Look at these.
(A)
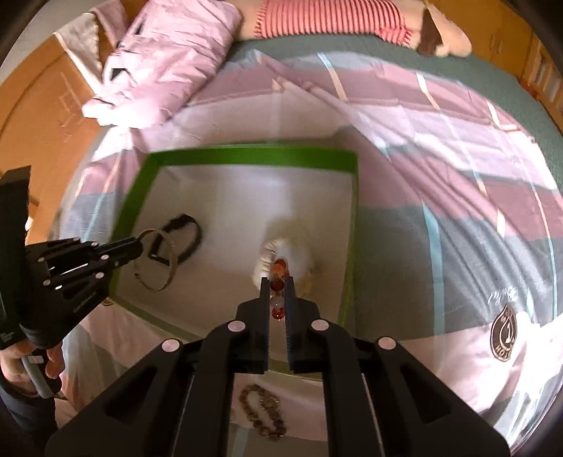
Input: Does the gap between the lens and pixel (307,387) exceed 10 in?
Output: nope
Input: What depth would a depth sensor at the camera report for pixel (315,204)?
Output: About 10 in.
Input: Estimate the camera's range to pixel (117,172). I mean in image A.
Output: The depth is 15 in.
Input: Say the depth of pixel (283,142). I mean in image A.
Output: Its depth is about 12 in.
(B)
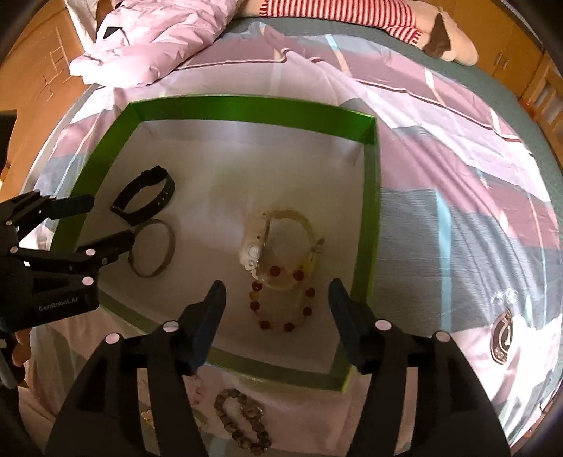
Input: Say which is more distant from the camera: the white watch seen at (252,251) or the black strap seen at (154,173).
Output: The black strap is the more distant one.
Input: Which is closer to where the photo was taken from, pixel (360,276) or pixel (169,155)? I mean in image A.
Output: Pixel (360,276) is the nearer one.
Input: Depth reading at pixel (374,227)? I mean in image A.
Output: About 9 in from the camera.
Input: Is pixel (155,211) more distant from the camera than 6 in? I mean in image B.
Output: yep
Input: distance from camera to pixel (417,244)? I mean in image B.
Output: Its depth is about 7 in.
